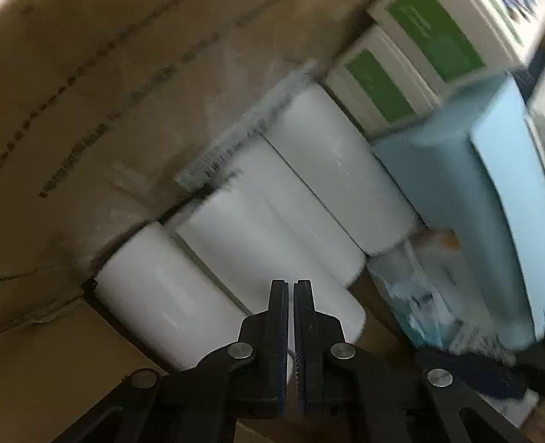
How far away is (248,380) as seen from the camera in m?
0.073

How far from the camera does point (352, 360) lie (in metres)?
0.073

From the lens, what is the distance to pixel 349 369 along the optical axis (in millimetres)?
71

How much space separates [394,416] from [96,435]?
0.215 feet

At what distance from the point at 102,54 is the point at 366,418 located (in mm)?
103

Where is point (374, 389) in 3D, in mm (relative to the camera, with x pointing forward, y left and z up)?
(62, -23, -39)

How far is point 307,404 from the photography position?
6.4 cm

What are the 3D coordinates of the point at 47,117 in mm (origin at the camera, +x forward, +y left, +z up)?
(61, 59, 26)

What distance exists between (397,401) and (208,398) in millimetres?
43

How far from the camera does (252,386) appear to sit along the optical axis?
7.0cm

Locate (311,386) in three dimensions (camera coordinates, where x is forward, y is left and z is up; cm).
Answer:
(6.9, -0.9, -4.1)

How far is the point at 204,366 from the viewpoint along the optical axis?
0.073m

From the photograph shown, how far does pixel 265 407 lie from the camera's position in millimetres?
65

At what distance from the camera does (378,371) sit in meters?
0.068

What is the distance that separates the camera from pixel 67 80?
0.058m
